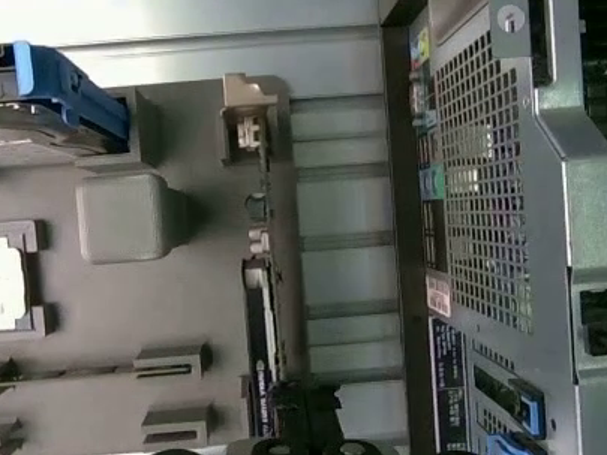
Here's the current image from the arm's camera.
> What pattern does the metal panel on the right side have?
A grid of small holes
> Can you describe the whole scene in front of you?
I'm looking at a grey surface with several molded holders and parts on it, including a blue and black part at the upper left and a thin upright board near the middle. To the right is a metal chassis with a perforated panel, and ridged metal lies between the two. Dark shapes that look like part of a gripper poke in at the bottom edge.
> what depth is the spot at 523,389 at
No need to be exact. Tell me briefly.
Somewhere near 21 centimetres.
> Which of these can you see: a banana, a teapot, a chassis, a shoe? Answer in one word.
Chassis
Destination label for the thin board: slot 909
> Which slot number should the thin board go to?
Slot 909
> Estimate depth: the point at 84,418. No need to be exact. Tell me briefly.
The depth is 33 centimetres.
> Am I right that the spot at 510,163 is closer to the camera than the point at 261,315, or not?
yep
